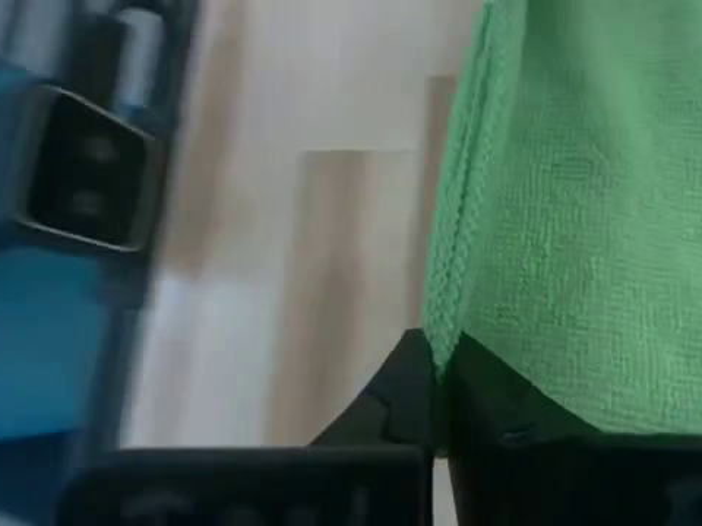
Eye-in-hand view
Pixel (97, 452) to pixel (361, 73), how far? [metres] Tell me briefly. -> Looks like 0.163 m.
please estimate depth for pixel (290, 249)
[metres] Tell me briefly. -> 0.161 m.
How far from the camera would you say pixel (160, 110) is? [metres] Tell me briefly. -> 0.187 m.
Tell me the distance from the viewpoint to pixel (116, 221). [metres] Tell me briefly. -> 0.158 m, roughly.
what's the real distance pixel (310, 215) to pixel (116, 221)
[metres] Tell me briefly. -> Estimated: 0.063 m.
